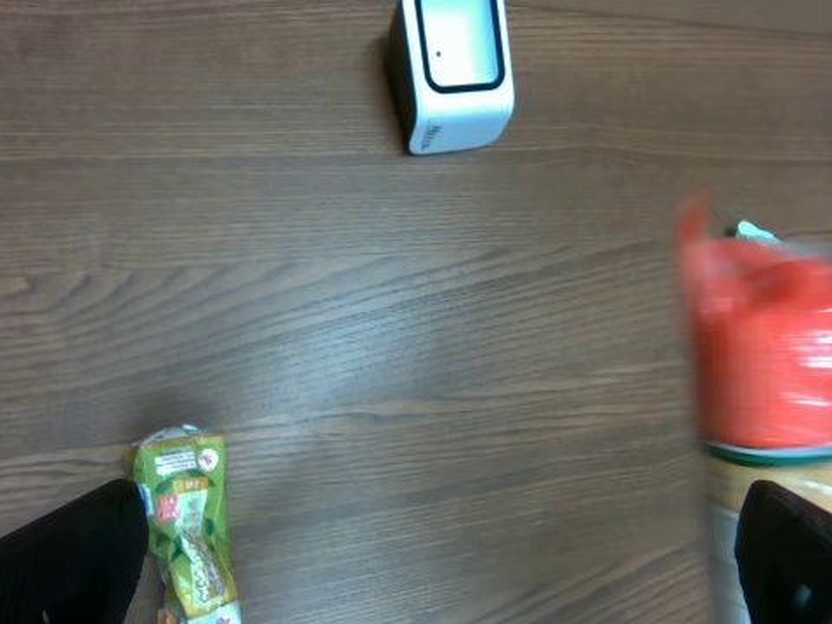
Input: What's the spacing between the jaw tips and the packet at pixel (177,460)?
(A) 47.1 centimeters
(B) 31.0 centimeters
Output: B
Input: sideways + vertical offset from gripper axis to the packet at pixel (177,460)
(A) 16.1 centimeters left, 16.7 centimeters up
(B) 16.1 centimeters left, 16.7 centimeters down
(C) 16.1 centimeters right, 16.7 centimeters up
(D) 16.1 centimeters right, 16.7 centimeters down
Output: B
